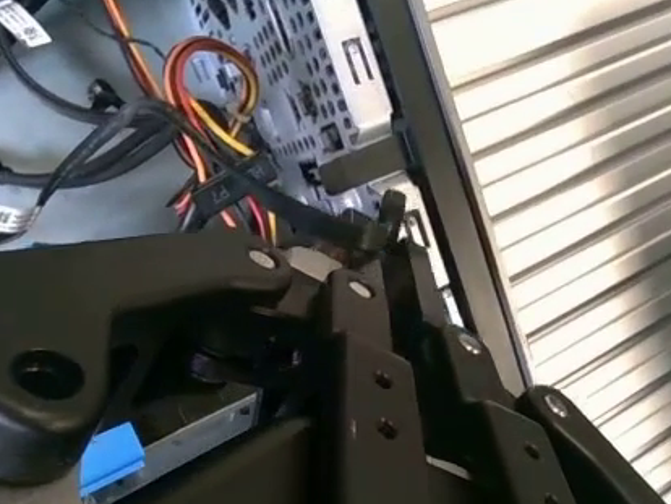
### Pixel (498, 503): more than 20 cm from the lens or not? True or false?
false

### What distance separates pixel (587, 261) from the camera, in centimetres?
Looks like 41.1 cm.

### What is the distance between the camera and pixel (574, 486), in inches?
The camera is 4.0 in from pixel (574, 486).

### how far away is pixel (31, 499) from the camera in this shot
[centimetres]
I'd estimate 6.6 cm.

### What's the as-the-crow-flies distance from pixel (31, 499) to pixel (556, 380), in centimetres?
I get 38.9 cm.

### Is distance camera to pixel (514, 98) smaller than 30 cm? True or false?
false

